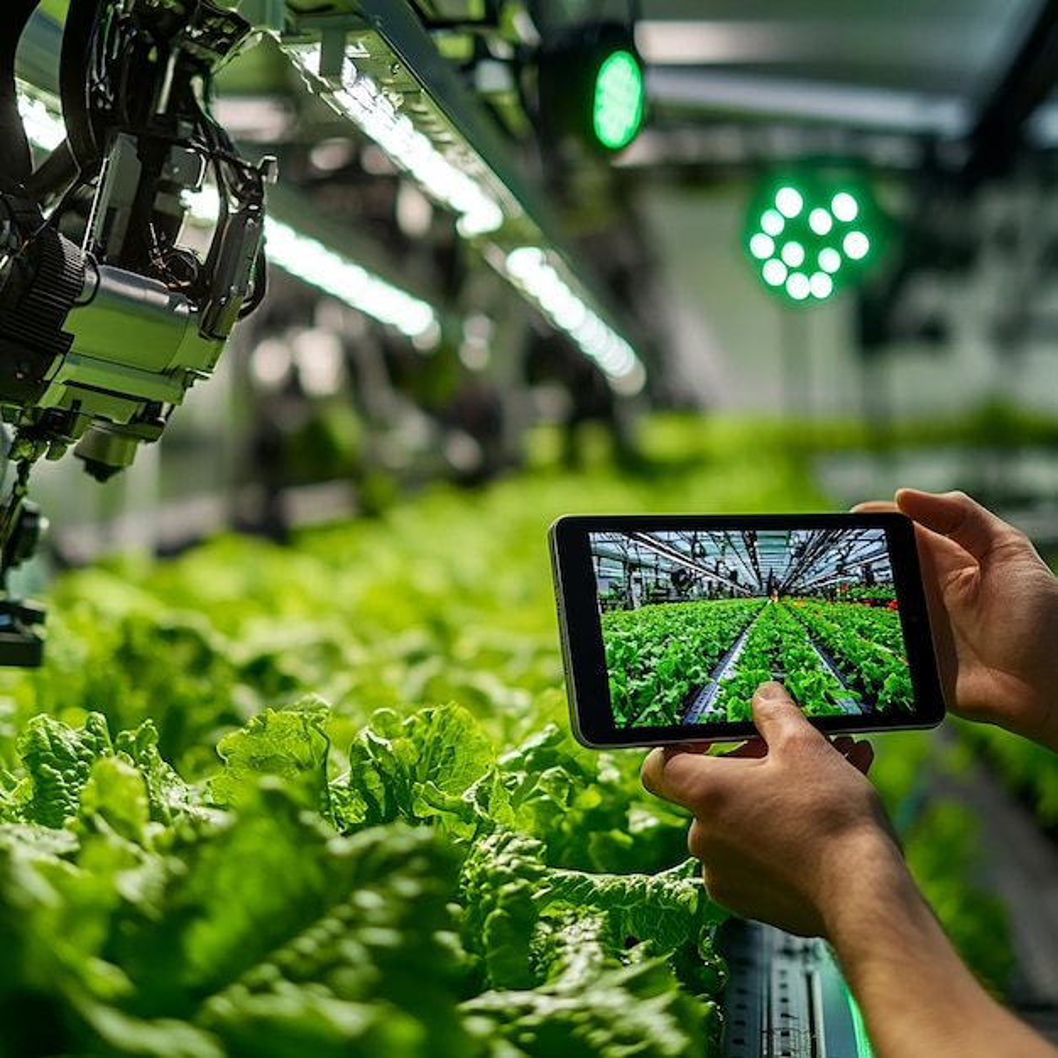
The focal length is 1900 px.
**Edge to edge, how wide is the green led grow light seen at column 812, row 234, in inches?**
7.9 in

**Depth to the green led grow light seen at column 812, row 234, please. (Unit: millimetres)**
2787 mm

